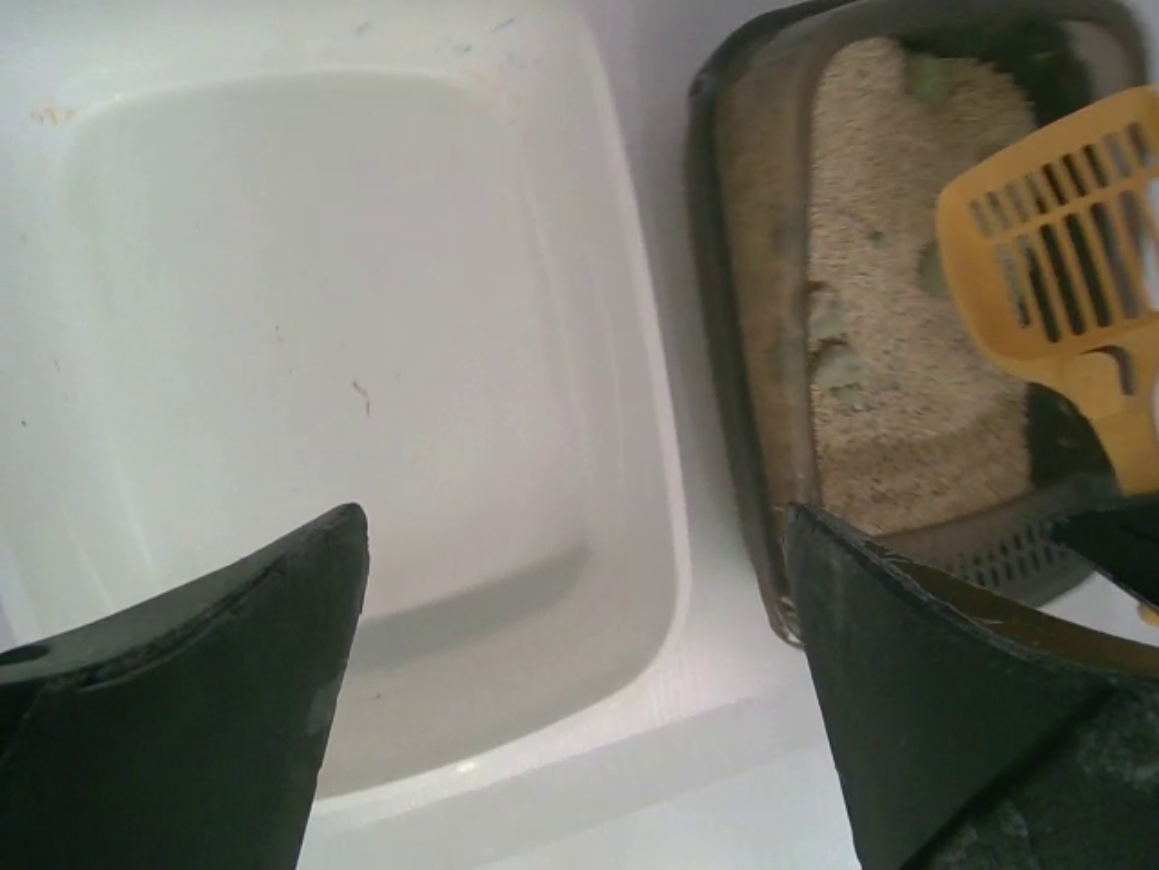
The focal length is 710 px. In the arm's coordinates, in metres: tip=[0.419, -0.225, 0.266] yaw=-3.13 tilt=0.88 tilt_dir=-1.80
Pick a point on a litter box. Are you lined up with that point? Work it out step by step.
Litter box: at (1069, 53)
Going straight down, the gripper lands at: (454, 459)
Gap right in the picture: about 0.342 m
Gap up in the picture: about 0.229 m
Picture right, in the arm's axes = (cos(yaw), sin(yaw)) = (cos(-3.13), sin(-3.13)) = (-1.000, -0.012)
Picture up, in the arm's axes = (-sin(yaw), cos(yaw)) = (0.012, -1.000)
Move = gap right * picture right + gap up * picture up = 0.342 * (-1.000, -0.012) + 0.229 * (0.012, -1.000) = (-0.339, -0.233) m
Goal = tip + move = (0.419, -0.225) + (-0.339, -0.233) = (0.080, -0.458) m
Length of the move = sqrt((-0.339)^2 + (-0.233)^2) = 0.411 m
Lined up (within 0.02 m)? 0.411 >= 0.02, so no
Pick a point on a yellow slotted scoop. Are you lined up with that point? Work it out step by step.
Yellow slotted scoop: at (1047, 234)
Going straight down, the gripper lands at: (454, 459)
Gap right in the picture: about 0.268 m
Gap up in the picture: about 0.109 m
Picture right, in the arm's axes = (cos(yaw), sin(yaw)) = (cos(-3.13), sin(-3.13)) = (-1.000, -0.012)
Picture up, in the arm's axes = (-sin(yaw), cos(yaw)) = (0.012, -1.000)
Move = gap right * picture right + gap up * picture up = 0.268 * (-1.000, -0.012) + 0.109 * (0.012, -1.000) = (-0.267, -0.112) m
Goal = tip + move = (0.419, -0.225) + (-0.267, -0.112) = (0.152, -0.337) m
Length of the move = sqrt((-0.267)^2 + (-0.112)^2) = 0.290 m
Lined up (within 0.02 m)? 0.290 >= 0.02, so no
